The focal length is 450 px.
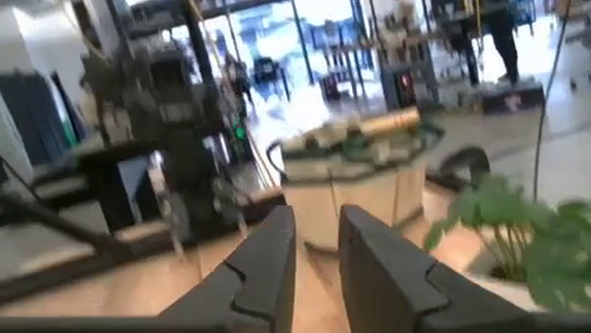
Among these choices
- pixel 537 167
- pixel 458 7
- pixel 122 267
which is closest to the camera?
pixel 122 267

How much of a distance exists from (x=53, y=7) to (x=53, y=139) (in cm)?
146.4

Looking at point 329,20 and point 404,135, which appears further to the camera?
point 329,20

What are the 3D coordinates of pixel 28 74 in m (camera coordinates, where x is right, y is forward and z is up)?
(-2.927, 4.749, 1.010)

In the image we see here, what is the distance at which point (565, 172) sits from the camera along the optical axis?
277.7 centimetres

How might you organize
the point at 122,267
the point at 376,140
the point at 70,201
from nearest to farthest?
the point at 376,140 → the point at 122,267 → the point at 70,201

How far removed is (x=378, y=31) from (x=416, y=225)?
5028mm

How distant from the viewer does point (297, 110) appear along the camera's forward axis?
5.194 meters

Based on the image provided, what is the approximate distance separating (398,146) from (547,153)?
3.029m

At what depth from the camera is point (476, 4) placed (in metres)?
4.545

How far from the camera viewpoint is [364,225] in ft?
0.305

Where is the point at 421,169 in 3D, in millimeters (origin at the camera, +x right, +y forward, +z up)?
(166, 606, -4)

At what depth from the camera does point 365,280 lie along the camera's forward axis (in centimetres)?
8.4

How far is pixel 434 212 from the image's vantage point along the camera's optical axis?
2.079 ft

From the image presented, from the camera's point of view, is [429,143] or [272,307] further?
[429,143]

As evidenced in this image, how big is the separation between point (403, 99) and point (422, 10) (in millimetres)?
1035

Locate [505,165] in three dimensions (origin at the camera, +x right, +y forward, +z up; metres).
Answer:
(1.425, 3.109, 0.008)

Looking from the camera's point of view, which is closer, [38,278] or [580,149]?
[38,278]

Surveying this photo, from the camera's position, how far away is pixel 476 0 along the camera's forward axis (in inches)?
178.12

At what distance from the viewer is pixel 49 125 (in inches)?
196.23

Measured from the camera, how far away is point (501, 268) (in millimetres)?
372

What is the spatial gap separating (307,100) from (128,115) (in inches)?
195.39

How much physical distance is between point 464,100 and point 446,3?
41.37 inches
